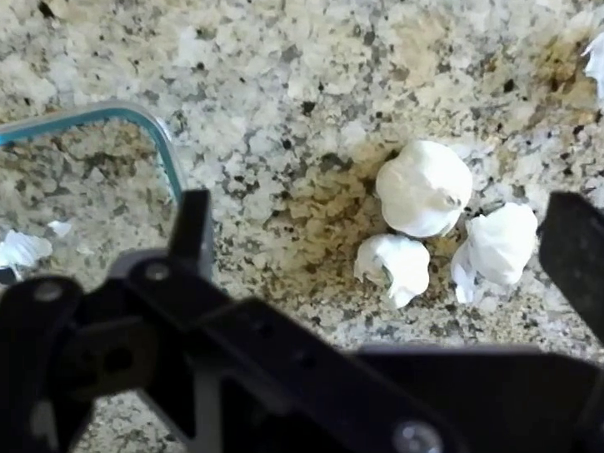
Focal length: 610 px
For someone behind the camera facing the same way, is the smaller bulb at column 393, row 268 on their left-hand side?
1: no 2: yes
1: no
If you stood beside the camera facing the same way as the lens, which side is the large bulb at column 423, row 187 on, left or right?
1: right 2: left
1: right
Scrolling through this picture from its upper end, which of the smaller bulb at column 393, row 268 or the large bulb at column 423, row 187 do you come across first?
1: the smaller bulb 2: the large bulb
2: the large bulb
